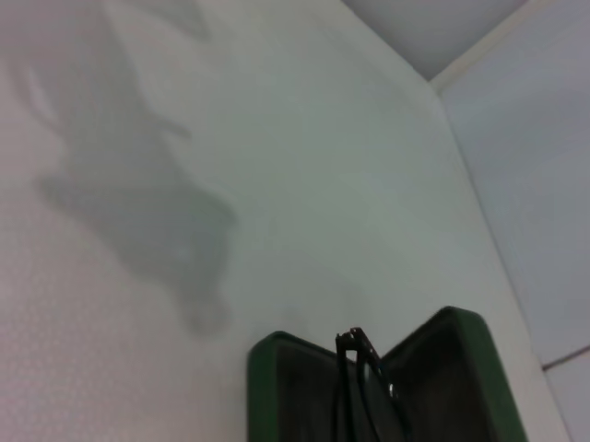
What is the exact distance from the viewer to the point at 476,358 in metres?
0.205

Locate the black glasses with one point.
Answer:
(364, 388)

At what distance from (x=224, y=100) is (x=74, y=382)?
18.7 centimetres

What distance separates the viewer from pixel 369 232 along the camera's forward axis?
36.1cm

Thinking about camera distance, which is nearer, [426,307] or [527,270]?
[426,307]

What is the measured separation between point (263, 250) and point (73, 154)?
9.6cm

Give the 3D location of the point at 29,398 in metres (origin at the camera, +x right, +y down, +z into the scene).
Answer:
(-0.076, 0.049, 0.157)

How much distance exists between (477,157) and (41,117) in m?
0.444

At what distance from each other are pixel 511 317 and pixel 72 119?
0.372 m

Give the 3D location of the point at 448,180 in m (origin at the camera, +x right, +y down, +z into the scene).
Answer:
(0.143, -0.041, 0.543)

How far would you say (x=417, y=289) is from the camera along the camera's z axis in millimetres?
368

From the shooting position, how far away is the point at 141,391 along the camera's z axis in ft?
0.600

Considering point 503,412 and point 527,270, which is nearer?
point 503,412

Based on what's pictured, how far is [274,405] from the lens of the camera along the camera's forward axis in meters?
0.207

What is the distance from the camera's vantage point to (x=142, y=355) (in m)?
0.190

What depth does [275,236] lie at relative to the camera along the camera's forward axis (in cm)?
28.2

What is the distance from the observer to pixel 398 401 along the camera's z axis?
23.4 centimetres

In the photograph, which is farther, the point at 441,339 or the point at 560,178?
the point at 560,178
